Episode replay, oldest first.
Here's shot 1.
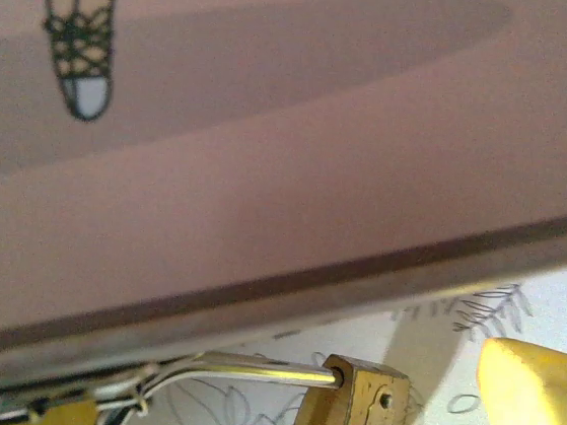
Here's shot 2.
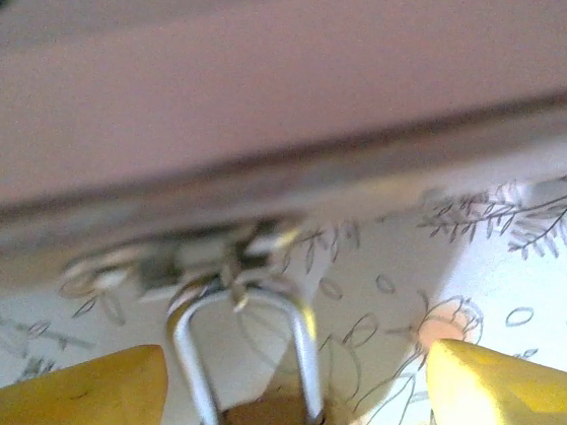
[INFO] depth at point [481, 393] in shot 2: 68 mm
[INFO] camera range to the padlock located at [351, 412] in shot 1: 96 mm
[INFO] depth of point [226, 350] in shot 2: 110 mm
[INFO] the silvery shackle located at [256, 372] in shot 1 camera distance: 91 mm
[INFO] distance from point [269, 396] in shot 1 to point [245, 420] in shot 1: 9 mm
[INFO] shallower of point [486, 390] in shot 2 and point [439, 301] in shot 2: point [486, 390] in shot 2
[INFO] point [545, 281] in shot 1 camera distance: 112 mm
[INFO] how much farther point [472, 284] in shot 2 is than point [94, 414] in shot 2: 48 mm
